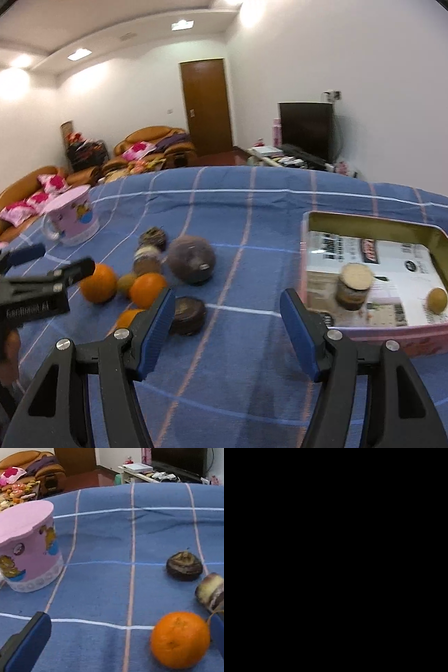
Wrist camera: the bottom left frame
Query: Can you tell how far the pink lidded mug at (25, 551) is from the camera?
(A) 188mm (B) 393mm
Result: A
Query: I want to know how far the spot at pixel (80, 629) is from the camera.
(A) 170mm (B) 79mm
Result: A
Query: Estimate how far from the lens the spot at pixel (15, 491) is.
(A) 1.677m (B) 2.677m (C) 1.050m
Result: A
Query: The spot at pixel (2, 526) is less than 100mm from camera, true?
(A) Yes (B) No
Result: B
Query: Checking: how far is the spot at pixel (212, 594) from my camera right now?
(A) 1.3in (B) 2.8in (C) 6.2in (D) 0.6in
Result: C
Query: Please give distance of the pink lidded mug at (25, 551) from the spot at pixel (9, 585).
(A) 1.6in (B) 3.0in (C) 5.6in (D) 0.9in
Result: B
